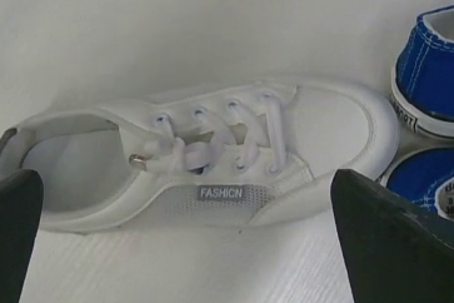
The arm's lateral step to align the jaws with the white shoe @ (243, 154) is 2.9 centimetres right.
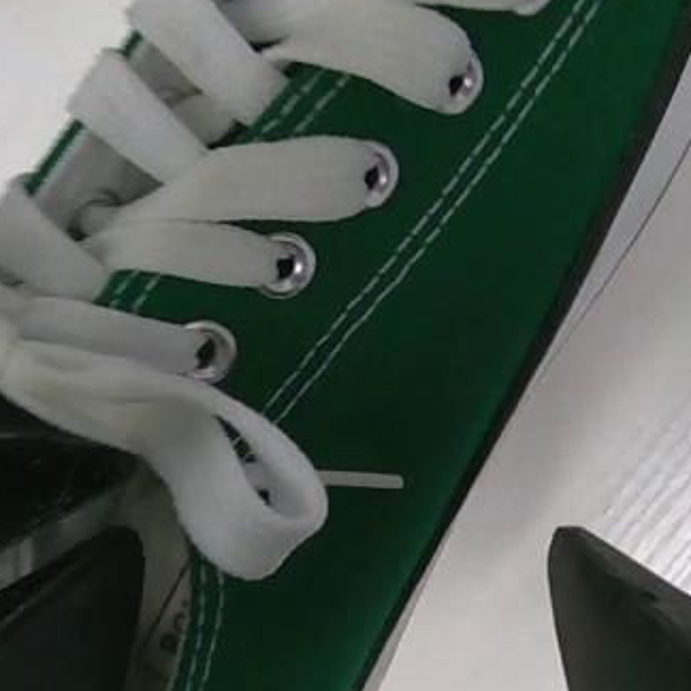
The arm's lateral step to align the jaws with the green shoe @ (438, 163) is 1.4 centimetres right.
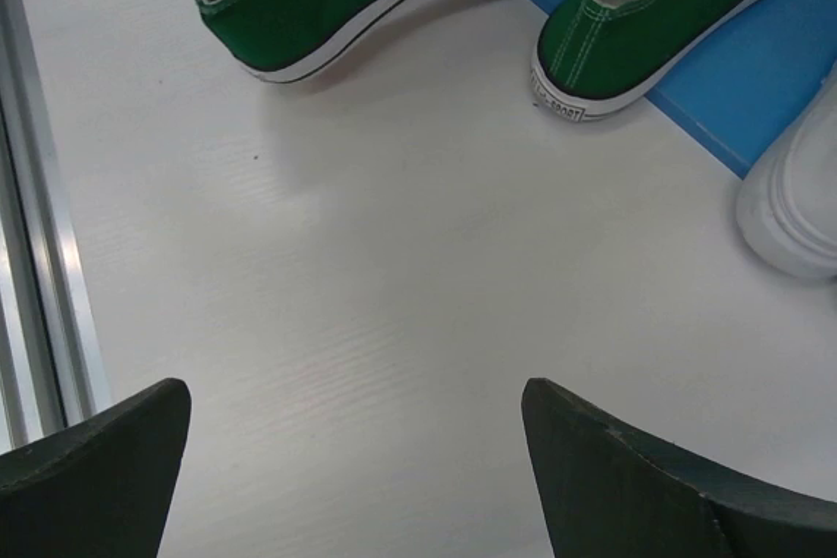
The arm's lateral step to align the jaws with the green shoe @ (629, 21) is 13.7 centimetres right.
